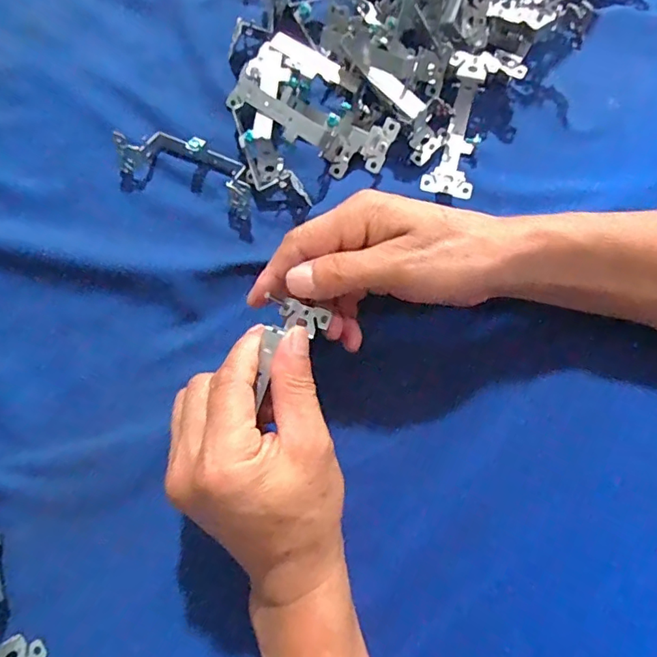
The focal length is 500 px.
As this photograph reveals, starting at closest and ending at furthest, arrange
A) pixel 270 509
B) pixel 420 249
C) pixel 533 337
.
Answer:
pixel 270 509
pixel 420 249
pixel 533 337

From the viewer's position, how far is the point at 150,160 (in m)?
0.362

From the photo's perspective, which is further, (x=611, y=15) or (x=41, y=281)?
(x=611, y=15)

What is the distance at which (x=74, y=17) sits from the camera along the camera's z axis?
40.2 cm

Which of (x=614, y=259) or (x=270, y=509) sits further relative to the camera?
(x=614, y=259)

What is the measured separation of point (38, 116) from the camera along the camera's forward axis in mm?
384

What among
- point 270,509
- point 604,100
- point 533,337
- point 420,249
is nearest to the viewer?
point 270,509

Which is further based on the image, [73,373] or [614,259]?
[73,373]

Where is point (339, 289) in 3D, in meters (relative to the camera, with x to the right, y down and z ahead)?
(0.006, -0.021, 0.274)

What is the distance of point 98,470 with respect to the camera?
31.1cm

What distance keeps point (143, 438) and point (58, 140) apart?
0.772 feet

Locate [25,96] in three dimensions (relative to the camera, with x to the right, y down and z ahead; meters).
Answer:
(-0.234, -0.179, 0.390)

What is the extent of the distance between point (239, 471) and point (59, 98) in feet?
1.098

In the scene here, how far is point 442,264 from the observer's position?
0.266 meters

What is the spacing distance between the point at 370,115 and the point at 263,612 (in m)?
0.334

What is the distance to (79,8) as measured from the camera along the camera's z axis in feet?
1.325

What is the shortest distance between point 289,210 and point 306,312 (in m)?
0.102

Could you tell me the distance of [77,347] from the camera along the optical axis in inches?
13.26

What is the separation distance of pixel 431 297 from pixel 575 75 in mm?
243

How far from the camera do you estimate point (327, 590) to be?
0.801 ft

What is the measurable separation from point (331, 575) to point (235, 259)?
7.98 inches

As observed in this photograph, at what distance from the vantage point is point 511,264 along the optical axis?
10.93 inches

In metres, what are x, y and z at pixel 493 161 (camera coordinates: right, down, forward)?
(0.120, -0.122, 0.369)
